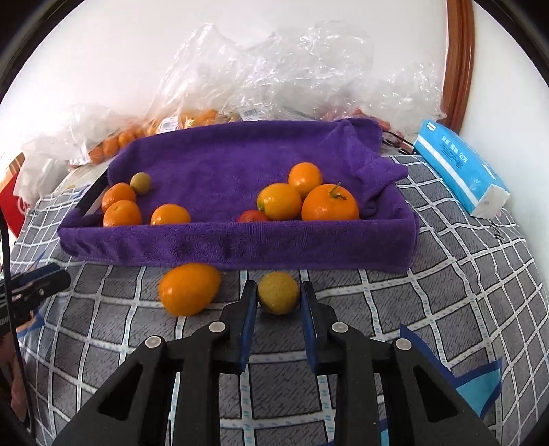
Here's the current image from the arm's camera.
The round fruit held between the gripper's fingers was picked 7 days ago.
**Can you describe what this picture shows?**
A gripper holds a small round fruit in front of a cloth-lined tray with several fruits in it, with plastic bags behind.

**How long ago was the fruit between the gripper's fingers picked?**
7 days ago

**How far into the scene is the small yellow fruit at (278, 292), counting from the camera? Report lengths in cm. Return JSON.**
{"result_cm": 10.7}

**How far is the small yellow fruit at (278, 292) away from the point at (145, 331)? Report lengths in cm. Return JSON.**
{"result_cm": 9.6}

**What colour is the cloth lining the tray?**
Purple

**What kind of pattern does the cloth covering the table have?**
A grid of dashed lines

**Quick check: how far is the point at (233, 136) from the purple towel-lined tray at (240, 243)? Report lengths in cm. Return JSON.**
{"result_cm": 20.2}

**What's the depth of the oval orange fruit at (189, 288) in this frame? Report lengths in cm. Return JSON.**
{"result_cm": 11.0}

